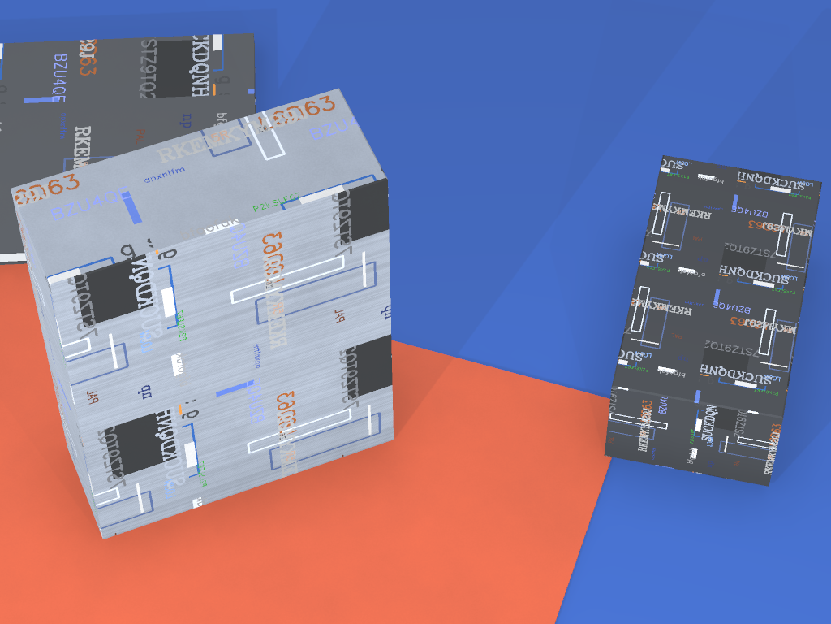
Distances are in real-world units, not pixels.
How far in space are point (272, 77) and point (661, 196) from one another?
28.1 centimetres

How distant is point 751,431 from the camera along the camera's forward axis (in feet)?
4.02

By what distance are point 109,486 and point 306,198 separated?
20.9 centimetres

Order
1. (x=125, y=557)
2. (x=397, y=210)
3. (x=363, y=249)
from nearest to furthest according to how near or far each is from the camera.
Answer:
1. (x=363, y=249)
2. (x=125, y=557)
3. (x=397, y=210)

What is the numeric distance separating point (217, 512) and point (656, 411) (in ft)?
0.79

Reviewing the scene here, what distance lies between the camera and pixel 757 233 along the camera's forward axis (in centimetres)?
128.5

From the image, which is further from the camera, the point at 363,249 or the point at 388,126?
the point at 388,126

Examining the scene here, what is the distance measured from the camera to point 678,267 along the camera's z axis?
1271mm

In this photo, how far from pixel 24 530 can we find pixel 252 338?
186mm

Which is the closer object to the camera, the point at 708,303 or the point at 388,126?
the point at 708,303

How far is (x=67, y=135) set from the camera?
1.40 meters

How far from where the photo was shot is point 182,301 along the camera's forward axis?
1117 mm

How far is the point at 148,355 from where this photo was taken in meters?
1.14

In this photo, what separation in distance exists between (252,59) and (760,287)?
1.200 ft

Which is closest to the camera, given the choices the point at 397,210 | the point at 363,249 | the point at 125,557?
the point at 363,249

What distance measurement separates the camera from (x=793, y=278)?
4.153 feet

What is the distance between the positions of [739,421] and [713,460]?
41 mm

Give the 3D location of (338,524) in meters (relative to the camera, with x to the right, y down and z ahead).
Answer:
(-0.041, 0.113, 1.250)

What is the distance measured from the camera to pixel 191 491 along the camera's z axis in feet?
4.07

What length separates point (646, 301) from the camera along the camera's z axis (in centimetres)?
125.7

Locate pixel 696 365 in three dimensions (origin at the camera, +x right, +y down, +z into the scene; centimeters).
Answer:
(14.8, 2.8, 123.1)

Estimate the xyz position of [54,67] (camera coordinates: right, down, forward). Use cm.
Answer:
(-22.1, -15.0, 143.8)
